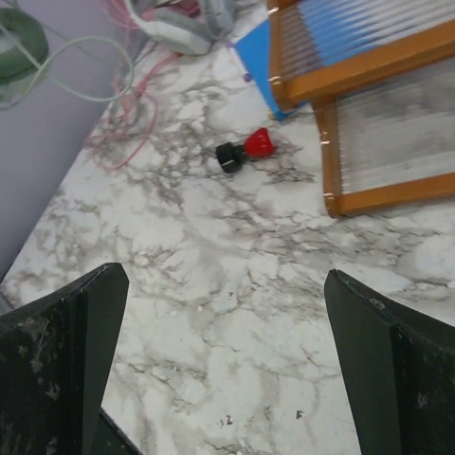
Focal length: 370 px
Q: Is the ear cup at (7, 66) left or right of the robot hand?
A: Going by the photo, left.
